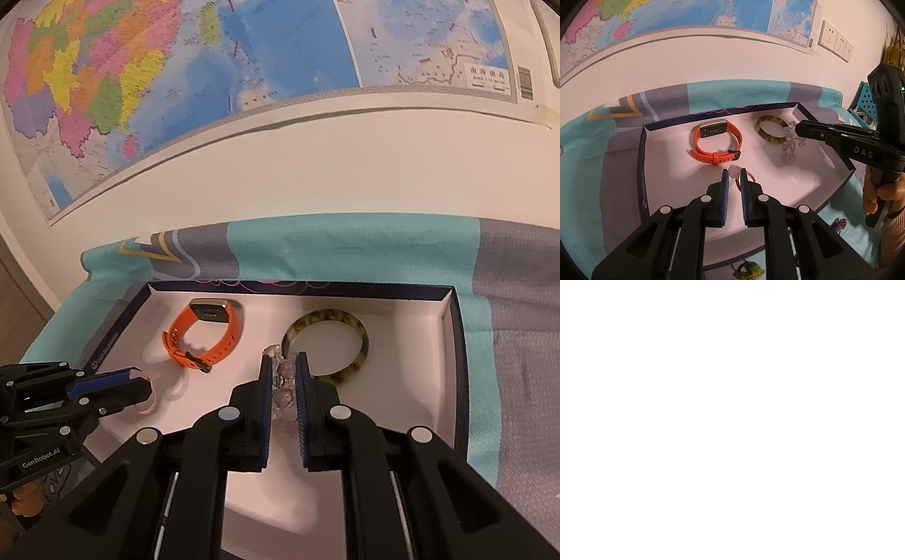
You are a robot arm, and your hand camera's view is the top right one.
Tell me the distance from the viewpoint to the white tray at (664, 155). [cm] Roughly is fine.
16

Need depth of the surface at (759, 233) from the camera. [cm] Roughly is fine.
11

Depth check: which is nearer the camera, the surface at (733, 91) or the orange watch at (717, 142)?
orange watch at (717, 142)

